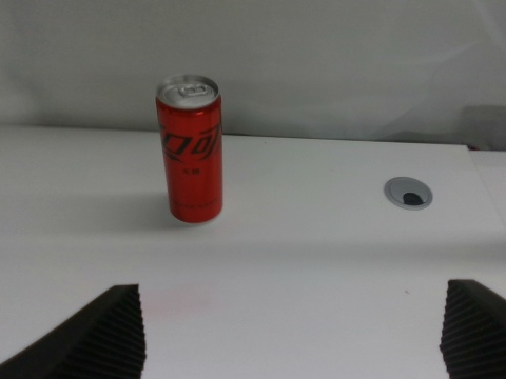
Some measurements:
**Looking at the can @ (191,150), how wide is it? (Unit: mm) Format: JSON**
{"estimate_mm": 54}

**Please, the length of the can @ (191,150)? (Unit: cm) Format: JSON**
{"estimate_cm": 15.1}

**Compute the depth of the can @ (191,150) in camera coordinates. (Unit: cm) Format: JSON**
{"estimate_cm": 42.7}

